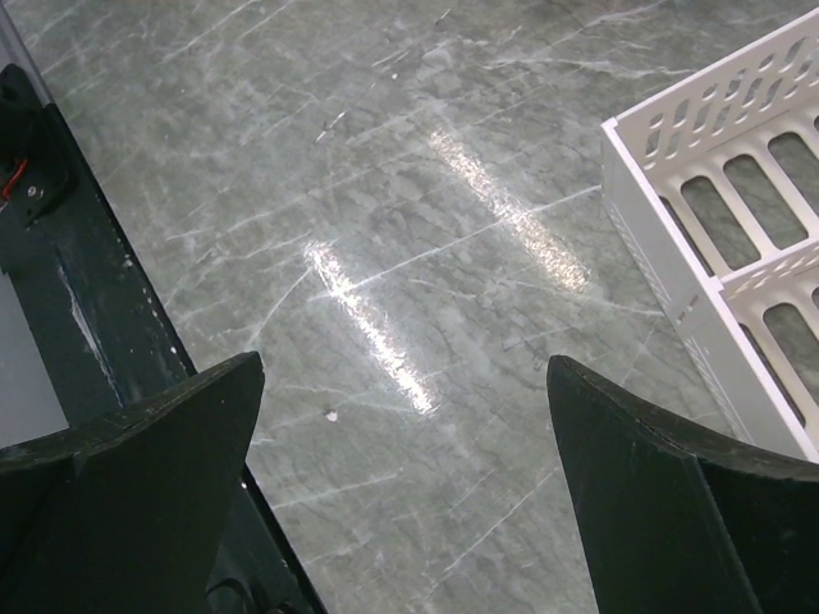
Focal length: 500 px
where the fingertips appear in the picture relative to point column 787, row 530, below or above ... Above.
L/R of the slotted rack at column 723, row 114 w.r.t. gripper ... Right.
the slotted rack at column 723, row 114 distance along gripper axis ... 152 millimeters.
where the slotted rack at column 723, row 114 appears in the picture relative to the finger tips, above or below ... Above.
